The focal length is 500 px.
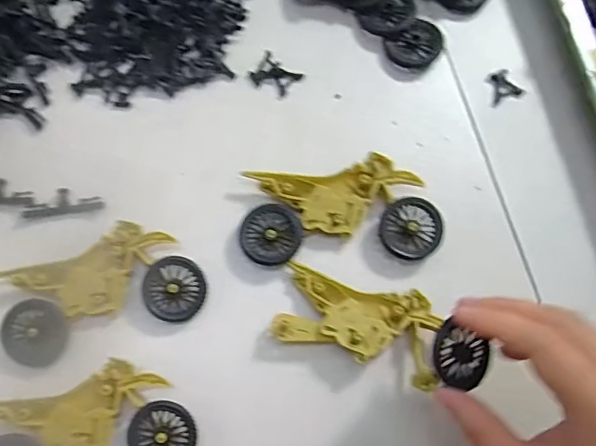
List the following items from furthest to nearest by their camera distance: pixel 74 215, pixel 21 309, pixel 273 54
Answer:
pixel 273 54, pixel 74 215, pixel 21 309

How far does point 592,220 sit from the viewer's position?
327mm

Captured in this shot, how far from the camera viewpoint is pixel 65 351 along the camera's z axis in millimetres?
272

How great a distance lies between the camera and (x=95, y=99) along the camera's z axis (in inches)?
12.70

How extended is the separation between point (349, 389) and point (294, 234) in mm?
97

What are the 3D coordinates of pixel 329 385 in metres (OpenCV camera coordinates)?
(0.017, 0.095, 0.286)

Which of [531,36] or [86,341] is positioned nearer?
[86,341]

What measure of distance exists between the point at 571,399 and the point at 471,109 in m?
0.198

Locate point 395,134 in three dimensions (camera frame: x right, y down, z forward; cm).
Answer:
(6.2, -5.6, 33.9)

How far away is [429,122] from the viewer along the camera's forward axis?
342 mm

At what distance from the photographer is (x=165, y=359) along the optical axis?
281 millimetres

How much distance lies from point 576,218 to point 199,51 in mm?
260

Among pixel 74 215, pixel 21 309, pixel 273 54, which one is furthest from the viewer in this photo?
pixel 273 54

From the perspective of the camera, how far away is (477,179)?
0.334 metres

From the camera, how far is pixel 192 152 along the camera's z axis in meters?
0.322

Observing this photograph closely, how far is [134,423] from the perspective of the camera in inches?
10.23

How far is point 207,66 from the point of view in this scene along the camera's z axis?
1.095ft

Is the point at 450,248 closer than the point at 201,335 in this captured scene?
No

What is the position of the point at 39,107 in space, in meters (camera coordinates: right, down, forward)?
(-0.169, -0.075, 0.316)

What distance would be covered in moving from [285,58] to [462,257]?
0.172 metres

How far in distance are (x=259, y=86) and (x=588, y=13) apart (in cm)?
20.9

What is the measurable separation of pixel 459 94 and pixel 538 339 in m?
0.184
